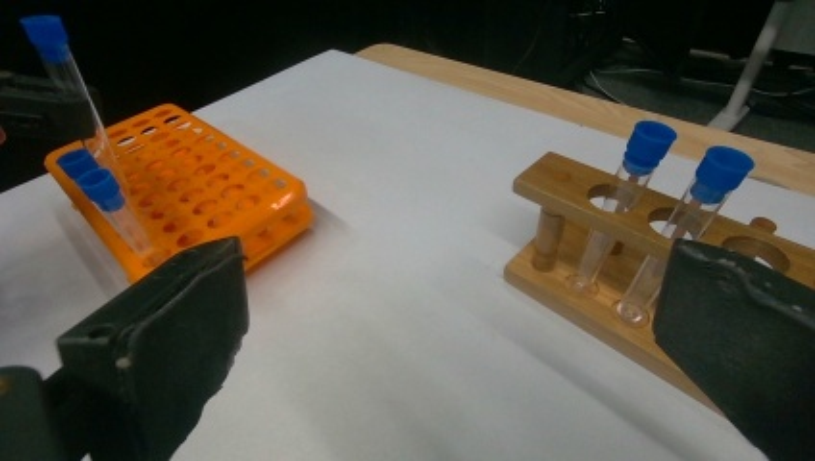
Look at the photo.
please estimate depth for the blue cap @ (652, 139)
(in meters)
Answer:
0.168 meters or so.
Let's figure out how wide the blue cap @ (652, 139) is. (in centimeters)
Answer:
Around 1.4 centimeters, I'd say.
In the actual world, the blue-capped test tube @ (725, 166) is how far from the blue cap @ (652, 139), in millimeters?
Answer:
The distance is about 27 millimeters.
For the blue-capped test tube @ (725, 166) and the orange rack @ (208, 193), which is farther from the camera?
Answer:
The orange rack is further.
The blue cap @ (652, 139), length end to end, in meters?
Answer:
Estimated 0.022 meters.
